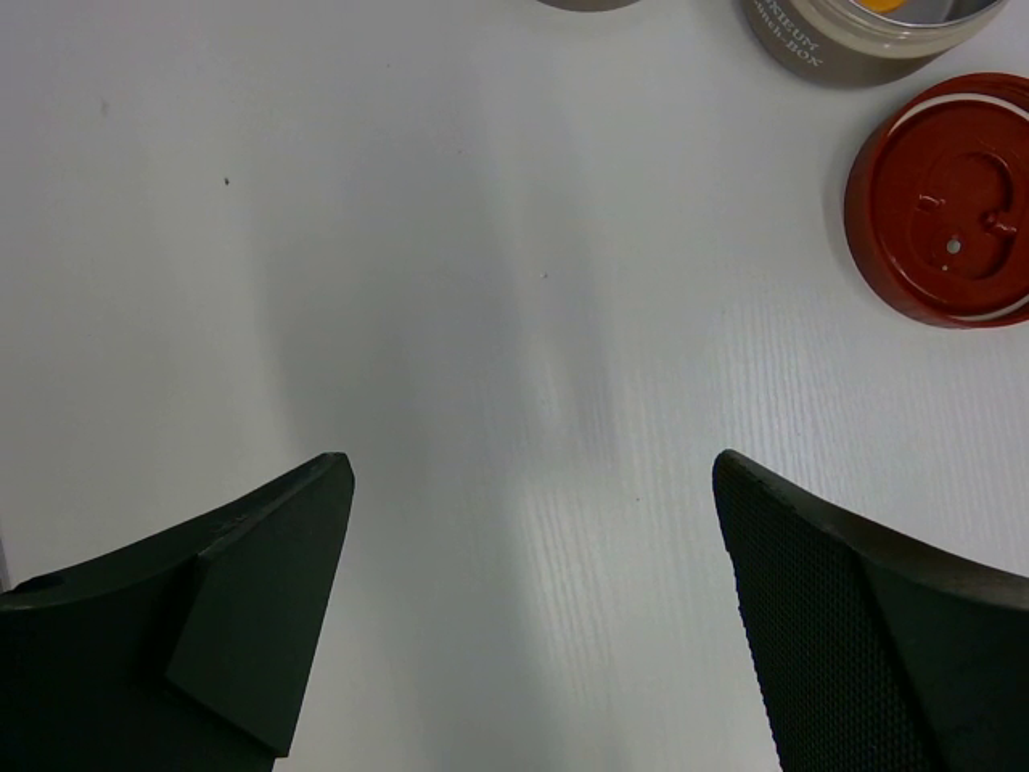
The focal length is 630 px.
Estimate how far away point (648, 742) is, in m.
0.302
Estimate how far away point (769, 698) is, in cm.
11.6
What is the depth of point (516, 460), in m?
0.296
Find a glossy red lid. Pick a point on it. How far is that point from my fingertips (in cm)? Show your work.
Where the fingertips would meet: at (526, 468), depth ≈ 14.9 cm
Glossy red lid: at (947, 200), depth ≈ 29.6 cm
Forward = object depth - fingertip depth = 29.6 - 14.9 = 14.7 cm
Right of the fingertips ≈ 20.2 cm
Down from the fingertips ≈ -10.8 cm
Straight-line distance = √(forward² + right² + down²) = √(14.7² + 20.2² + (-10.8)²) = 27.2 cm
